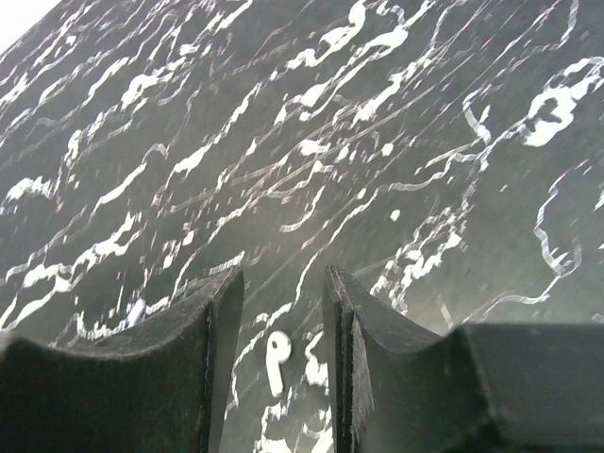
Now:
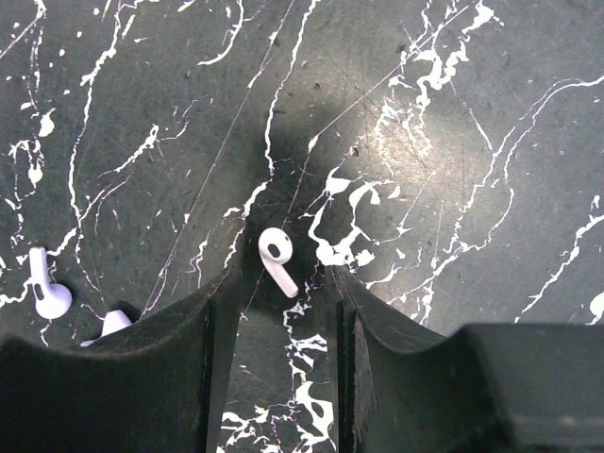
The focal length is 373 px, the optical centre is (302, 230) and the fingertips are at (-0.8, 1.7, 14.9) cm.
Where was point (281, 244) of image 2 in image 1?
[282, 345]
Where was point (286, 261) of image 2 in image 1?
[282, 362]
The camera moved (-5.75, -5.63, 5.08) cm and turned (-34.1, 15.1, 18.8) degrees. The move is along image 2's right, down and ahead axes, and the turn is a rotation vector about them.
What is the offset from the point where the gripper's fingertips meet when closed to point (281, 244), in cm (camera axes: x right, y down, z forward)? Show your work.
Match in image 1: (282, 345)
Lens distortion: small
With the camera's turn undone = (282, 345) rotated by (34.1, -15.1, -18.8) degrees = (181, 137)
Shift in y = 137 - 244 = -107 px
Pixels from centre = 137 - 230 = -93 px
Depth = (focal length * move down - pixels from centre * move ahead) / shift = (373 * (-5.63) - (-93) * 5.08) / (-107) = (-2099.99 - (-472.44)) / (-107) = -1627.55 / (-107) = 15.2 cm
Right of the camera = (x - centre x) * depth / focal length = (281 - 302) * 15.2 / 373 = -0.9 cm
Down from the camera = (y - centre y) * depth / focal length = (244 - 230) * 15.2 / 373 = 0.6 cm
From the fingertips = (right, down, depth) - fingertips = (-0.9, 0.6, 15.2) - (-0.8, 1.7, 14.9) = (-0.1, -1.1, 0.3) cm
Would the fingertips close on that exact spot? maybe
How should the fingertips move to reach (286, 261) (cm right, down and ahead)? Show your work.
Match in image 1: (282, 362)
Lens distortion: small
With the camera's turn undone = (282, 362) rotated by (34.1, -15.1, -18.8) degrees = (188, 153)
Shift in y = 153 - 261 = -108 px
Pixels from centre = 153 - 230 = -77 px
Depth = (focal length * move down - pixels from centre * move ahead) / shift = (373 * (-5.63) - (-77) * 5.08) / (-108) = (-2099.99 - (-391.16)) / (-108) = -1708.83 / (-108) = 15.8 cm
Right of the camera = (x - centre x) * depth / focal length = (286 - 302) * 15.8 / 373 = -0.7 cm
Down from the camera = (y - centre y) * depth / focal length = (261 - 230) * 15.8 / 373 = 1.3 cm
From the fingertips = (right, down, depth) - fingertips = (-0.7, 1.3, 15.8) - (-0.8, 1.7, 14.9) = (0.1, -0.4, 0.9) cm
Would the fingertips close on that exact spot? maybe
